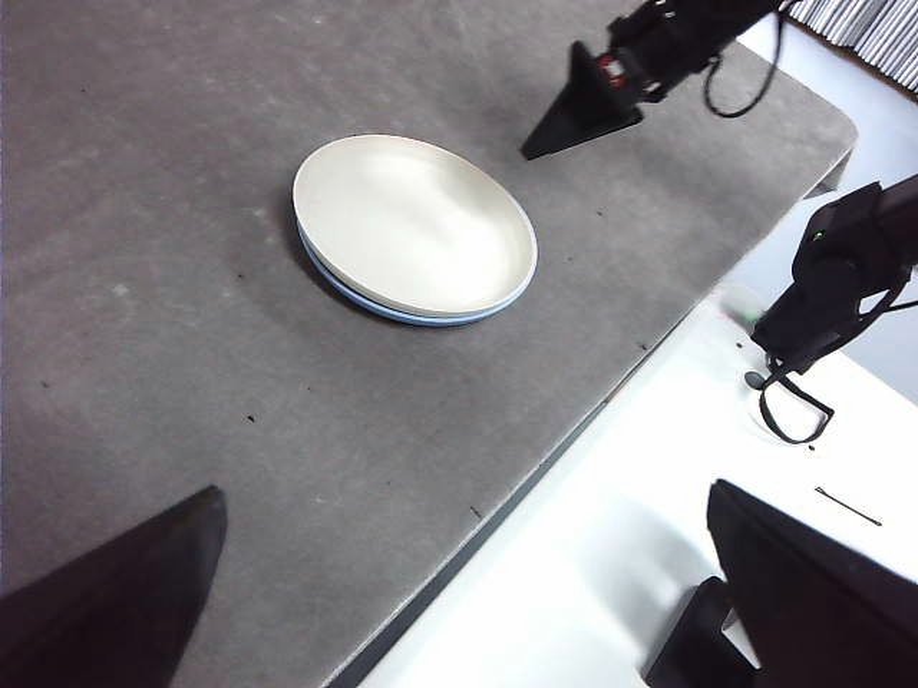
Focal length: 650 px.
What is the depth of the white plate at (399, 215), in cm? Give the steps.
Real size ≈ 20.4 cm
Edge pixels: (300, 170), (527, 284)
Size in the image = √((527 - 300)² + (284 - 170)²) = 254 px
Distance = focal length × real size / size in the image = 650 × 20.4 / 254 = 52.2 cm
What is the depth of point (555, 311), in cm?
55.3
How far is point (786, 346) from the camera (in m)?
0.56
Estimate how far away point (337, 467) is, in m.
0.42
